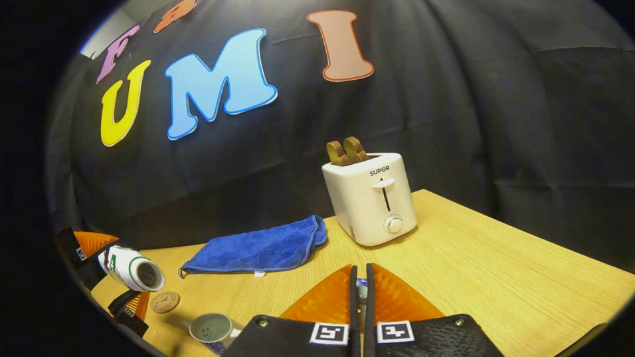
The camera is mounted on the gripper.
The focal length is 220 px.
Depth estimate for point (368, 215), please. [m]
0.334m from the camera.
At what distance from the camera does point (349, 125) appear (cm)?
Around 58.6cm.
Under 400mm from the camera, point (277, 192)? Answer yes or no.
no
